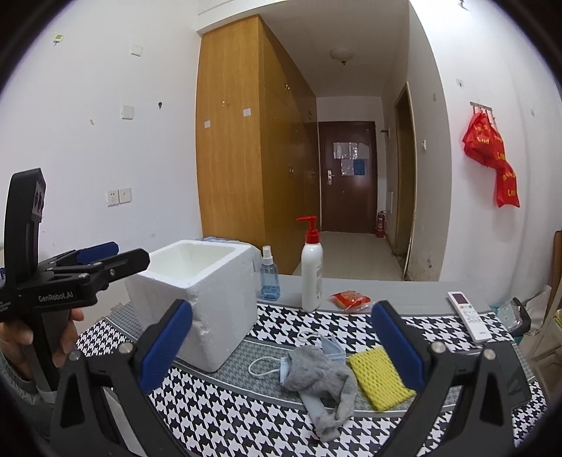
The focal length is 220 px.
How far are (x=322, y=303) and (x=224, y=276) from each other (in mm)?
260

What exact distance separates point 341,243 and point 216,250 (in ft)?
9.952

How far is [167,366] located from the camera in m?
0.073

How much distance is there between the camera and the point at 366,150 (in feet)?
11.034

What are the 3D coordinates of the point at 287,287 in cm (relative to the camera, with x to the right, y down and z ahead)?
(1.7, 12.6, 55.4)

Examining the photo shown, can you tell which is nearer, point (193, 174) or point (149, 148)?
point (149, 148)

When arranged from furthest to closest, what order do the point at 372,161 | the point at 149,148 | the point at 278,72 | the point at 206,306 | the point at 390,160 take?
the point at 372,161
the point at 390,160
the point at 278,72
the point at 149,148
the point at 206,306

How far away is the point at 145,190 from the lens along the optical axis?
3.830 ft

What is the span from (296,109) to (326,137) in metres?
1.490

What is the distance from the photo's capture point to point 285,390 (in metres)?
0.251

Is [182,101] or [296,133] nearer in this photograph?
[182,101]

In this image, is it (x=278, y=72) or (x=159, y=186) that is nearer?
(x=159, y=186)

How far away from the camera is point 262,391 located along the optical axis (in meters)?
0.251

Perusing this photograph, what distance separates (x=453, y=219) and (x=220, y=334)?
4.544 ft

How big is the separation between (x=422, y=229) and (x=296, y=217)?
4.388 ft

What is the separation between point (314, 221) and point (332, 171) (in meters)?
3.562

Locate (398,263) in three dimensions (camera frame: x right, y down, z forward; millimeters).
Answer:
(1466, 297, 2394)

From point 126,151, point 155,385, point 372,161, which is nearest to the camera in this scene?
point 155,385

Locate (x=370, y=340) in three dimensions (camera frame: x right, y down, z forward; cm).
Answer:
(16.0, 18.3, 33.4)

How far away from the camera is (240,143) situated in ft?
4.741

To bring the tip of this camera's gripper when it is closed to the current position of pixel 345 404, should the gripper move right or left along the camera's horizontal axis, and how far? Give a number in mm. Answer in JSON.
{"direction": "right", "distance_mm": 70}

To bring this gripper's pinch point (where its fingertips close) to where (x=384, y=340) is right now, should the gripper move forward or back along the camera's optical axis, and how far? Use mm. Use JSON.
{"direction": "back", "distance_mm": 41}

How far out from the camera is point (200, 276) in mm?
261

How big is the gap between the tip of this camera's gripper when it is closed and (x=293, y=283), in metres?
0.455

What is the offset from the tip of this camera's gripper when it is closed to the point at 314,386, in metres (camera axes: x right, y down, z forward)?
(0.041, 0.150, 0.096)

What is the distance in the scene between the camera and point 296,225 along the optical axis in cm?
244.2

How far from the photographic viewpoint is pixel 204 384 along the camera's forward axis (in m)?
0.256
